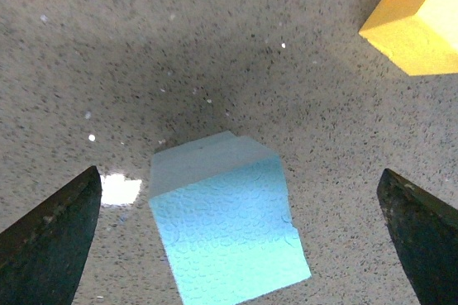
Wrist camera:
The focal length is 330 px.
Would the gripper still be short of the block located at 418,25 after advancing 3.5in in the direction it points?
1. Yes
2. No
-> 1
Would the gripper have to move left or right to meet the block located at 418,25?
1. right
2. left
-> 1
